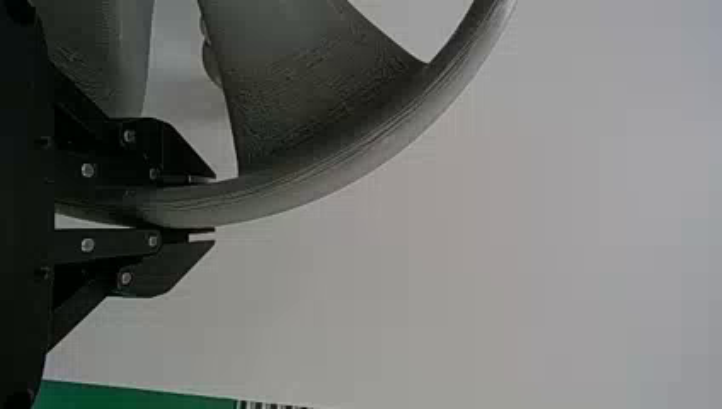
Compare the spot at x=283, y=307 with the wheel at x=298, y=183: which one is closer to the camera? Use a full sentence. Of the spot at x=283, y=307 and the wheel at x=298, y=183, the camera is closer to the wheel at x=298, y=183.
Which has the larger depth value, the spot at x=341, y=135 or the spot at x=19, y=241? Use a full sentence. In terms of distance to the camera, between the spot at x=341, y=135 and the spot at x=19, y=241 the larger belongs to the spot at x=341, y=135.
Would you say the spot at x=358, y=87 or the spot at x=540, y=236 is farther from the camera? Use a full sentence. Comparing the spot at x=540, y=236 and the spot at x=358, y=87, the more distant object is the spot at x=540, y=236.
